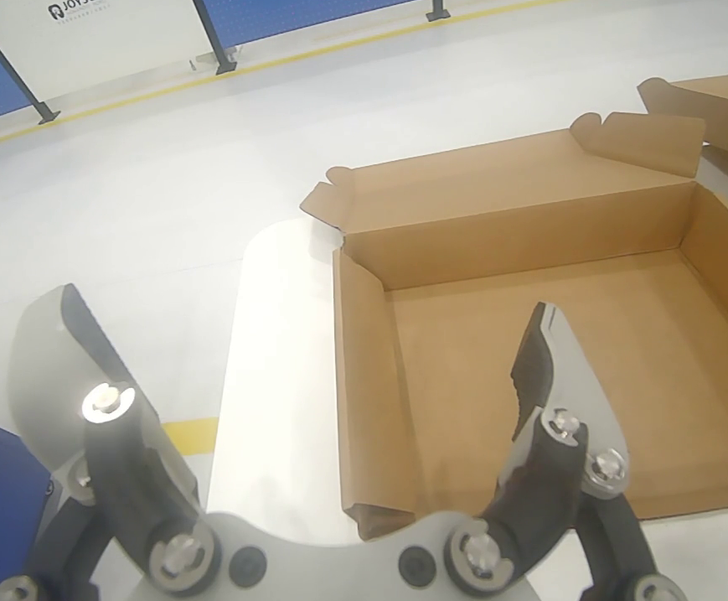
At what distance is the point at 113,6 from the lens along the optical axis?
241.6 centimetres

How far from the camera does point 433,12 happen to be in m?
2.585

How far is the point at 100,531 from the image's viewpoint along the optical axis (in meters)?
0.077

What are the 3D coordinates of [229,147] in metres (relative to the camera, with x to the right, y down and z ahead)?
(-0.730, -0.826, 2.104)

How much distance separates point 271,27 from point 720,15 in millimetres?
2680

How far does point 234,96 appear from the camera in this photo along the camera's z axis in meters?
2.498

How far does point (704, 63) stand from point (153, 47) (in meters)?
3.296

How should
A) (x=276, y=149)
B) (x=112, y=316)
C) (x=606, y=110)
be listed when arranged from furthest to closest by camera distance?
(x=276, y=149) → (x=606, y=110) → (x=112, y=316)

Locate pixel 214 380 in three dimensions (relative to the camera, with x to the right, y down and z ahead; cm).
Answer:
(-47.7, 25.5, 126.5)

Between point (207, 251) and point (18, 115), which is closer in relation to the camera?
point (207, 251)

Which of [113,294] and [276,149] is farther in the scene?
[276,149]

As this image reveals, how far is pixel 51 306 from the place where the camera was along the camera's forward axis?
8.4cm

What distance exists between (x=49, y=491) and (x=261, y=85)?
244.5cm

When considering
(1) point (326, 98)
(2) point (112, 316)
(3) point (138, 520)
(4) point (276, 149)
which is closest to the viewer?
(3) point (138, 520)

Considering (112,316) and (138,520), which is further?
(112,316)

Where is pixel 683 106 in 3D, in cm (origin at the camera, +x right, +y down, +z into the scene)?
(35.1, -21.1, 43.2)

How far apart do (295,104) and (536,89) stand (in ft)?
4.200

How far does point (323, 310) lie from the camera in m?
0.412

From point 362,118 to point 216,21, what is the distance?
4.897 ft

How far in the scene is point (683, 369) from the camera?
0.311 meters

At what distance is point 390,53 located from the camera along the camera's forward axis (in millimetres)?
2436

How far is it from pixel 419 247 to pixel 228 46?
3.102m

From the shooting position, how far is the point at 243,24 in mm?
2600
